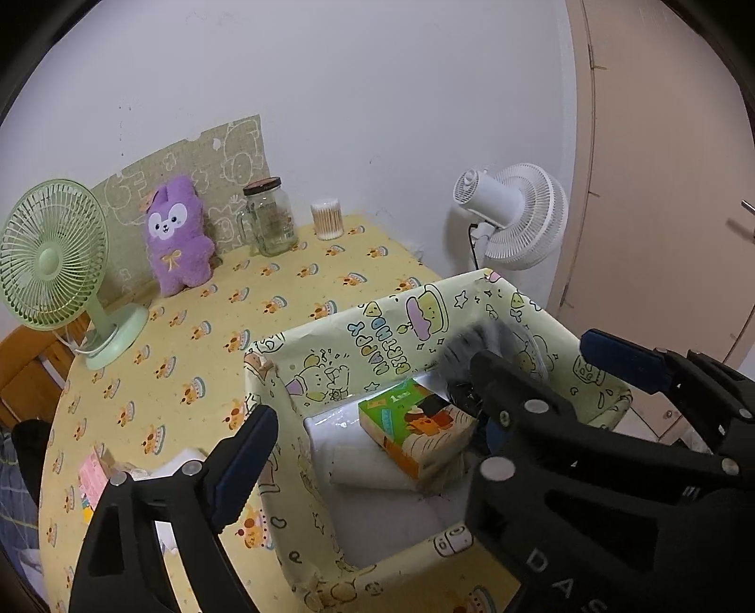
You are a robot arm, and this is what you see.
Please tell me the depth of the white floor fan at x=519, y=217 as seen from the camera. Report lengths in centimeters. About 59.4 centimeters.
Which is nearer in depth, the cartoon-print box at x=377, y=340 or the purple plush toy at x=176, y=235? The cartoon-print box is nearer the lens.
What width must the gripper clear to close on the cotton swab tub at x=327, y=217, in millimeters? That'd be about 56 millimeters.
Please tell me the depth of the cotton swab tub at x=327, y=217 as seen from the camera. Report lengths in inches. I'd estimate 20.1 inches.
